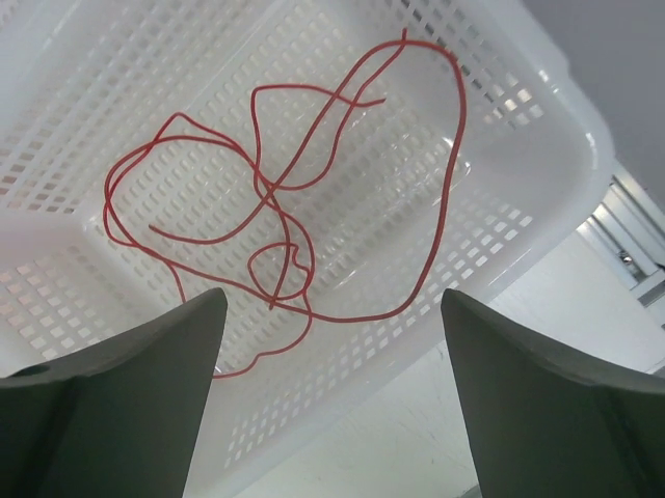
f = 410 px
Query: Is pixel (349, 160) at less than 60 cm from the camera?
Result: Yes
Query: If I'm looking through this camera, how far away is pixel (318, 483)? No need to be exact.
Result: 38 cm
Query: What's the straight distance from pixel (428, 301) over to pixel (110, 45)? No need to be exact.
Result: 24 cm
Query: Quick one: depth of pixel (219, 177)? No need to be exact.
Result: 32 cm
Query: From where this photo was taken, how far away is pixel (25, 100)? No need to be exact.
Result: 23 cm
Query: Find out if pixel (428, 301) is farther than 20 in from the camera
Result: No
